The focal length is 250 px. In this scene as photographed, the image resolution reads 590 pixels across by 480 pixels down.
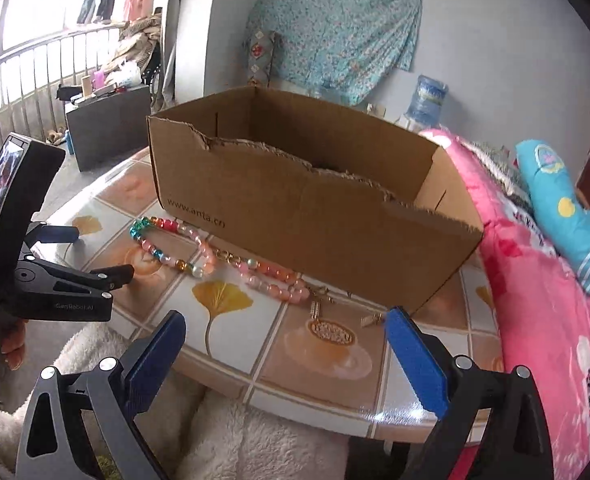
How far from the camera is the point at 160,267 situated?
209 mm

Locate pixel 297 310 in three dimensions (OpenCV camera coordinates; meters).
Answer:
(0.003, 0.060, 0.207)

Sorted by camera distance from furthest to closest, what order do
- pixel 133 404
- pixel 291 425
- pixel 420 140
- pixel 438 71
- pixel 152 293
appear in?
pixel 438 71
pixel 420 140
pixel 152 293
pixel 291 425
pixel 133 404

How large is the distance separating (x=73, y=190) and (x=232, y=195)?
1.39 m

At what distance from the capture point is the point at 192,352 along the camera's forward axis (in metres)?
0.16

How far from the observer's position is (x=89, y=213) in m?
0.23

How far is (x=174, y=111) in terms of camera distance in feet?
0.69

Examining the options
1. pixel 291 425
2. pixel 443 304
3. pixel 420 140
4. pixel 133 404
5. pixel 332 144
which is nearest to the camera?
pixel 133 404

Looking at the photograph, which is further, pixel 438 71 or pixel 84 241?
pixel 438 71

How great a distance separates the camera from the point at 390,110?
5.888 ft

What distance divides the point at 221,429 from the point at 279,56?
2291 mm

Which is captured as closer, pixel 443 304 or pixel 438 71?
pixel 443 304

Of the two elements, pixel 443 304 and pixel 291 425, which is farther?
pixel 443 304

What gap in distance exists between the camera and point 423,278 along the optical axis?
18.6 cm

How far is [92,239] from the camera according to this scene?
207 millimetres

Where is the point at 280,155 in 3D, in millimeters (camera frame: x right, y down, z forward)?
(-10, -59, 167)

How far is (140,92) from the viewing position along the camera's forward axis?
1.08 metres

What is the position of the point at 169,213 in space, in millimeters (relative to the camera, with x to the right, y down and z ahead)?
(-143, -31, 259)

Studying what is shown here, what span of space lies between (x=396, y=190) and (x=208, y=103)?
0.31 meters

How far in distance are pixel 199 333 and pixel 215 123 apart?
0.848 feet

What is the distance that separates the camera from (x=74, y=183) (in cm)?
98.4

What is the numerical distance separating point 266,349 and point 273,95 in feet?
1.18

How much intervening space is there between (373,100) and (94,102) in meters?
2.02
